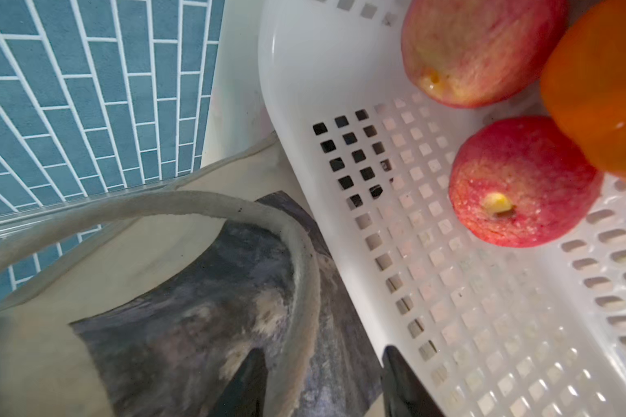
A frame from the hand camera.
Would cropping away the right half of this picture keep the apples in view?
No
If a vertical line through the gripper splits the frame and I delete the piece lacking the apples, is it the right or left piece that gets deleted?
Left
